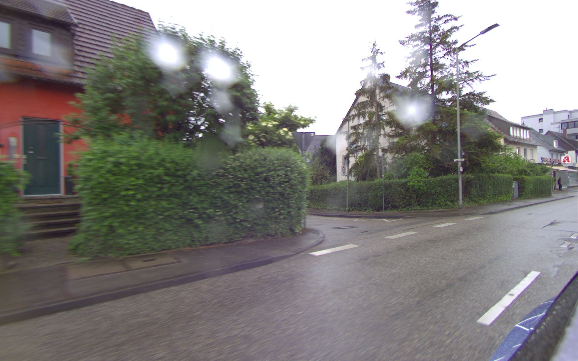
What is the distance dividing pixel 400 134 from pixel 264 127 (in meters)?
14.9

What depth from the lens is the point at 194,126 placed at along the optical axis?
7.68 m

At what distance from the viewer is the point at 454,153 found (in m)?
18.6

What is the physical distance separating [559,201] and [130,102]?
26.0 m

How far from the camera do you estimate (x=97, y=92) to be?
6.94 meters

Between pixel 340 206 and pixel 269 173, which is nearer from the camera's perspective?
pixel 269 173

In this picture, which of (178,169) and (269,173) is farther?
(269,173)

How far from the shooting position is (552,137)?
162 ft

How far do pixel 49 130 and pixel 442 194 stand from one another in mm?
16808

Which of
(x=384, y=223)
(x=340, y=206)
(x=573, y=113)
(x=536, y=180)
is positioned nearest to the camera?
(x=384, y=223)

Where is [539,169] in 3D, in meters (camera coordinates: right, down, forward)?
(22.54, -0.61, 26.50)

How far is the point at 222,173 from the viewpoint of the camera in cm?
665

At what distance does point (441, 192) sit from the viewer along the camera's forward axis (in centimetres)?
1567

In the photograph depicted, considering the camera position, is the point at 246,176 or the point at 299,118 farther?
the point at 299,118

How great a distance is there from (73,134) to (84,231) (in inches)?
93.7

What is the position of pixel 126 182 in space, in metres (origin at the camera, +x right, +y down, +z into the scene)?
(-2.81, 0.10, 5.32)

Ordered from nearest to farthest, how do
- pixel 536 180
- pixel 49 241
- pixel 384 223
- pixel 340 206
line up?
1. pixel 49 241
2. pixel 384 223
3. pixel 340 206
4. pixel 536 180

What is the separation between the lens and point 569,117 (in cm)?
7111

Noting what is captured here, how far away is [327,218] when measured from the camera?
1651cm

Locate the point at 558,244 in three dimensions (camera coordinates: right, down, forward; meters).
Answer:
(6.43, 1.53, 7.04)

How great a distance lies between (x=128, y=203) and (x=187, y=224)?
4.09ft

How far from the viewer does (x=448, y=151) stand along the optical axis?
18.1 m

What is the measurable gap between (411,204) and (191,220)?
13.2m
